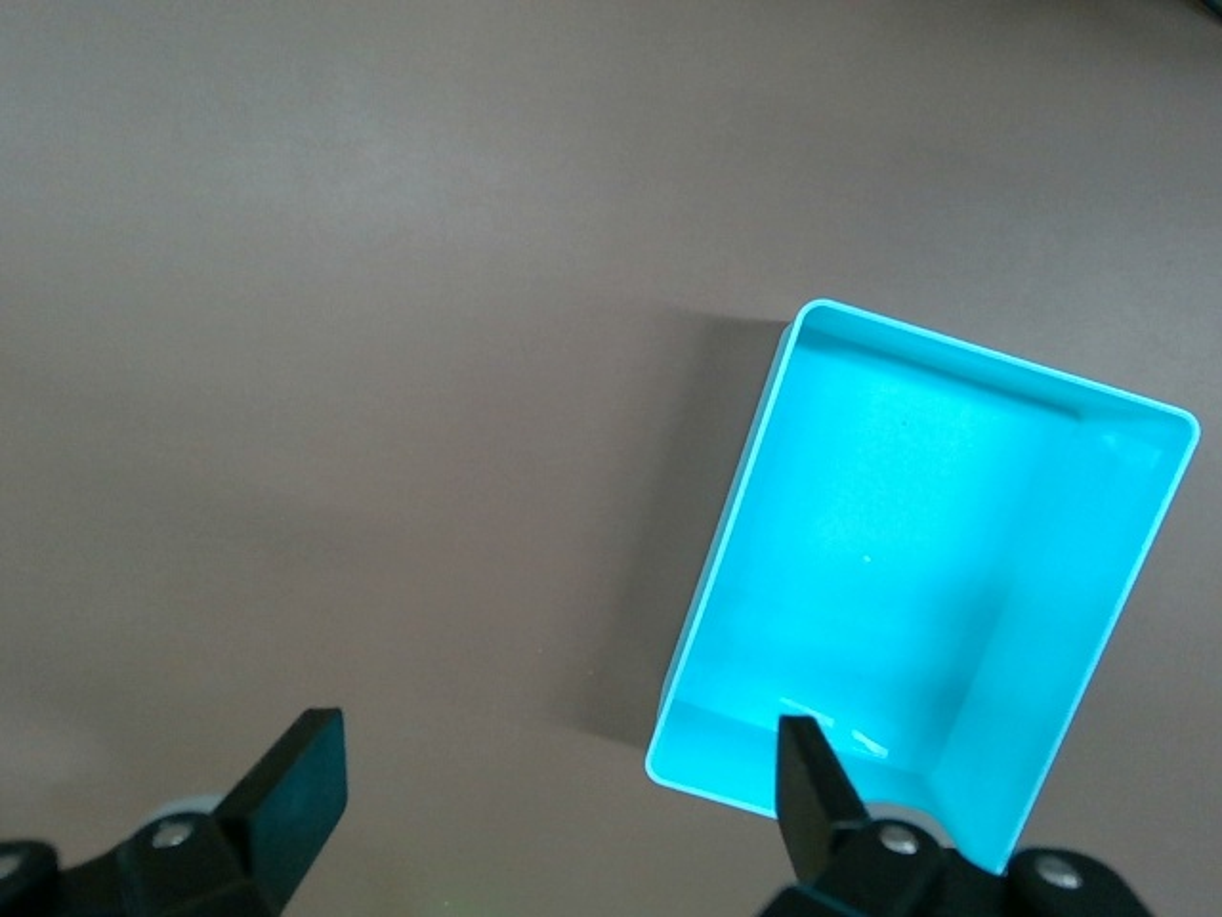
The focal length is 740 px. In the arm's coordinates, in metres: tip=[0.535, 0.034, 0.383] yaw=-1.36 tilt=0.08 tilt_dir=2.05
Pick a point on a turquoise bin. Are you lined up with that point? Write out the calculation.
Turquoise bin: at (944, 511)
Spot straight below the gripper: (636, 471)
Offset right in the image ≈ 0.222 m
Offset up in the image ≈ -0.029 m
Image right, in the arm's axes = (cos(yaw), sin(yaw)) = (cos(-1.36), sin(-1.36)) = (0.209, -0.978)
Image up, in the arm's axes = (-sin(yaw), cos(yaw)) = (0.978, 0.209)
Move = offset right × image right + offset up × image up = 0.222 × (0.209, -0.978) + (-0.029) × (0.978, 0.209) = (0.018, -0.223) m
New position = tip + move = (0.535, 0.034) + (0.018, -0.223) = (0.553, -0.189) m
Length of the move = √(0.018² + (-0.223)²) = 0.224 m
Lined up (within 0.02 m)? 0.224 ≥ 0.02, so no
